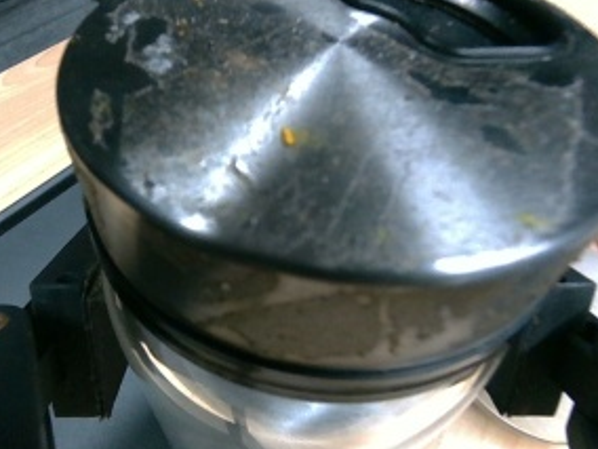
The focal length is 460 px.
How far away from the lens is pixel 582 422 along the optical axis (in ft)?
0.251

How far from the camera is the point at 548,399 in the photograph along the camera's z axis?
0.285 feet

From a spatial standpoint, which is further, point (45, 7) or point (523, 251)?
point (45, 7)

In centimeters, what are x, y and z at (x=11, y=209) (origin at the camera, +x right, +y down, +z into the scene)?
(-15.7, -0.8, 23.4)

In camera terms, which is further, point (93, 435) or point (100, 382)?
point (93, 435)

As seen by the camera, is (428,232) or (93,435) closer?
(428,232)

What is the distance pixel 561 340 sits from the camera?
0.083m

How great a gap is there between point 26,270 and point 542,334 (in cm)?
22.1

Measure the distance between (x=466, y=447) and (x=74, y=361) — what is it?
16.7 centimetres

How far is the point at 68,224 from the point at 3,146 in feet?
0.269

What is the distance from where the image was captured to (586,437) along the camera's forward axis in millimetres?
74

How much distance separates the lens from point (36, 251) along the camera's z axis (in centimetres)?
22.1

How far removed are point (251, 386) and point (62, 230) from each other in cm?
20.9

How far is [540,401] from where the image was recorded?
8.7cm

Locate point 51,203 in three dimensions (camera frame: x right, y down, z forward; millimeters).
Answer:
(-140, -12, 245)

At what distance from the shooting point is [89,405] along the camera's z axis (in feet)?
0.255

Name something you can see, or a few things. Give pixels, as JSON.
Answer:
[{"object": "black-lidded jar", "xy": [354, 188]}]

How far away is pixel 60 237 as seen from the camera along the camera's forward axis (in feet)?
0.751
